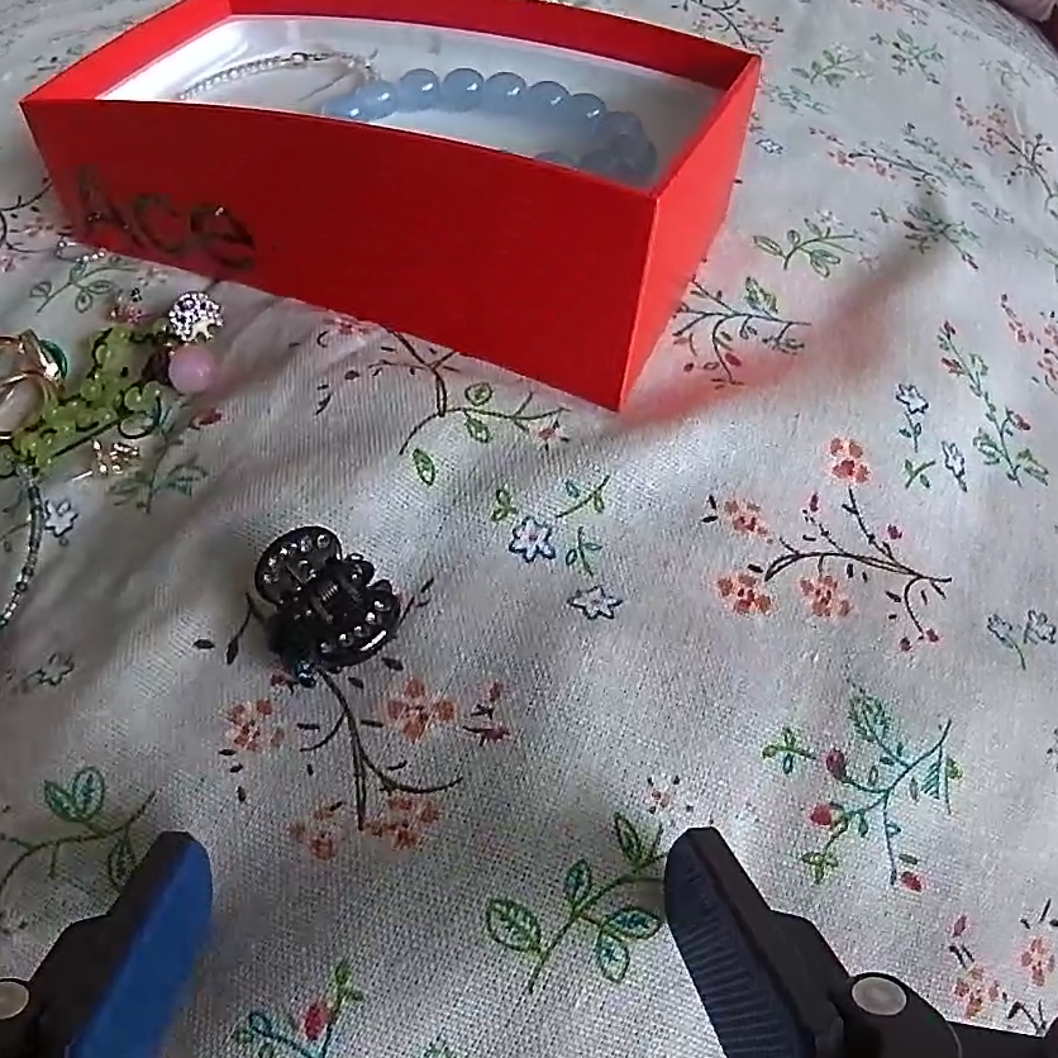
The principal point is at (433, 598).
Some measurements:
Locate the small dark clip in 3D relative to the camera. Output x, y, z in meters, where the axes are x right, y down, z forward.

(-0.017, -0.004, 0.126)

